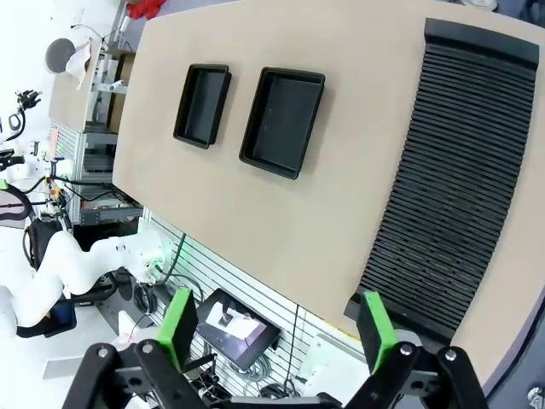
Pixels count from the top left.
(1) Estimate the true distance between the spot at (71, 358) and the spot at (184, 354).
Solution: They're about 305.5cm apart.
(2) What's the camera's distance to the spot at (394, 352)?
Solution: 9.0cm or so.
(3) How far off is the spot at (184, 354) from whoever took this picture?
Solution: About 10.8cm from the camera.
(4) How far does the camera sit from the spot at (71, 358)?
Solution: Depth: 214.0cm.
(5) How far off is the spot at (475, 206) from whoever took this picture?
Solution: Roughly 36.1cm.
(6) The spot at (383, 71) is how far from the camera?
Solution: That's 44.7cm.
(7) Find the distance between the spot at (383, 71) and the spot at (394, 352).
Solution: Somewhere around 46.8cm.
